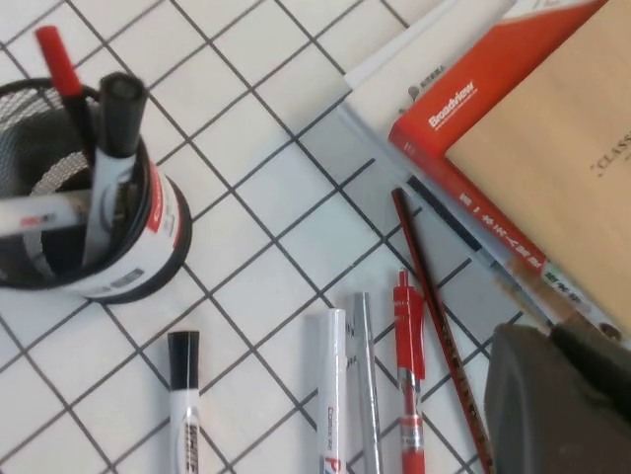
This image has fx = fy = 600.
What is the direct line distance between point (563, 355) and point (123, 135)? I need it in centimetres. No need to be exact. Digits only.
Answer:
17
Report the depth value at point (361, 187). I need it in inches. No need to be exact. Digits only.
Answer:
13
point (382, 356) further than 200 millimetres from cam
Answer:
Yes.
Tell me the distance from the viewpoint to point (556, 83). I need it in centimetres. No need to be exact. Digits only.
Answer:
28
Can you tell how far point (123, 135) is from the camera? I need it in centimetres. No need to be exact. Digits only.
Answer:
22
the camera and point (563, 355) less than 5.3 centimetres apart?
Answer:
No.
